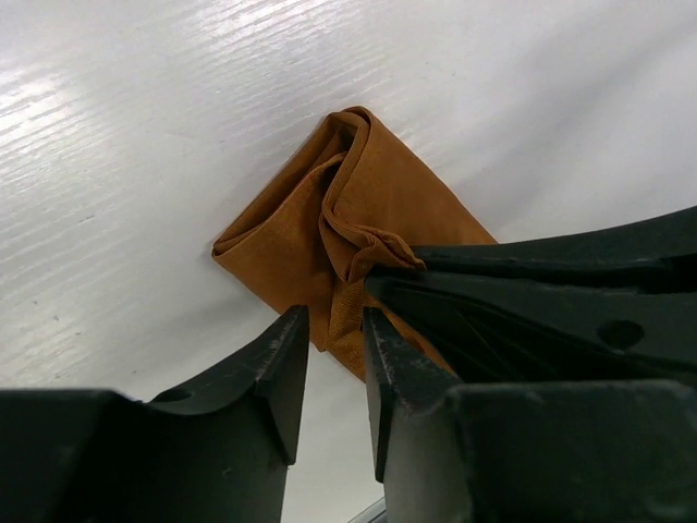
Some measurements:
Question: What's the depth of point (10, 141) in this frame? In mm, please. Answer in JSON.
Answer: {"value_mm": 129}

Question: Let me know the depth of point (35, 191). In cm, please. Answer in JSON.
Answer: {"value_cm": 13.6}

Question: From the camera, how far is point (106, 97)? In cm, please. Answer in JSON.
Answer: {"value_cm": 13.6}

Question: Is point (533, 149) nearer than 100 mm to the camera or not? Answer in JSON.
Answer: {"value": false}

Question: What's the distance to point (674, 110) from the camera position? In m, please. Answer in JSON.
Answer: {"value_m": 0.251}

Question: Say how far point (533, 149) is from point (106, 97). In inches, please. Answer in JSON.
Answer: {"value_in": 7.4}

